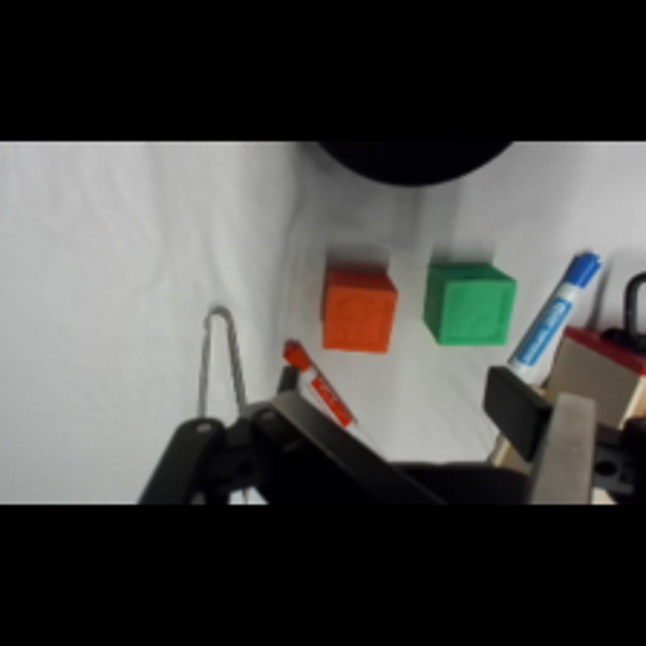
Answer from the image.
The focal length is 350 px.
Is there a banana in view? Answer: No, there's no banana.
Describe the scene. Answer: A black gripper reaches over a white cloth surface holding two colored cubes and two markers. A bent metal object lies to the left, and a box-like object with a red edge is at the right. A dark rounded object is partly visible at the top.
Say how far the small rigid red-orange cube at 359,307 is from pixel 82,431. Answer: 13.7 inches
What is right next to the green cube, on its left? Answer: An orange cube is next to it on the left.
